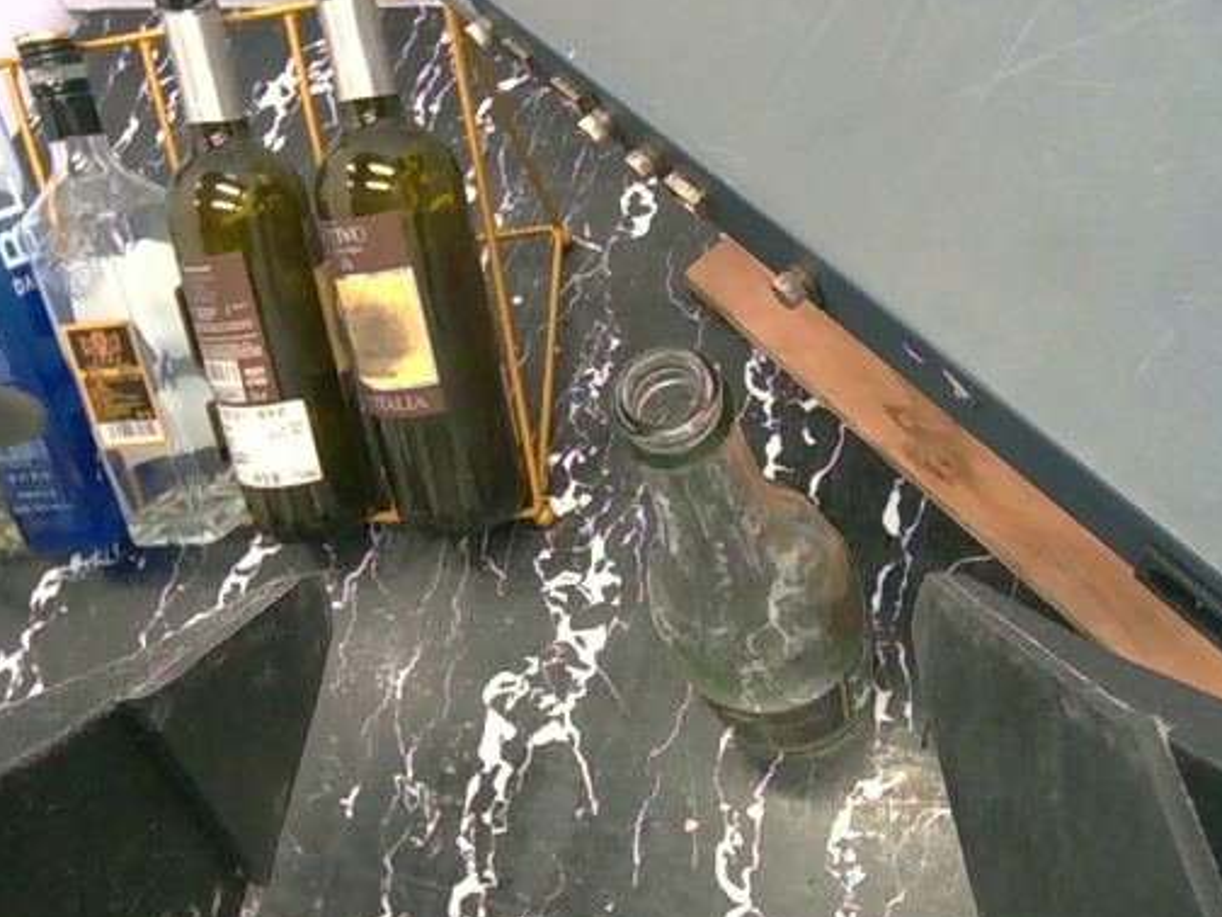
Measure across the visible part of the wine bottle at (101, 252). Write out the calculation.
Actual size: about 27.8 cm
Endpoints: (45, 32), (176, 542)
Apparent size = sqrt((176 - 45)^2 + (542 - 32)^2) = 527 px
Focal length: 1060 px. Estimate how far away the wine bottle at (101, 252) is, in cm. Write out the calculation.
Depth = focal length * actual size / apparent size = 1060 * 27.8 / 527 = 55.9 cm
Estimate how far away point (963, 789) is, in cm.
12.9
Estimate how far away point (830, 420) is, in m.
0.580
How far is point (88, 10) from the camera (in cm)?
93.3
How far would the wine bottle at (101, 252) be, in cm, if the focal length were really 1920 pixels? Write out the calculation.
Depth = focal length * actual size / apparent size = 1920 * 27.8 / 527 = 101.3 cm
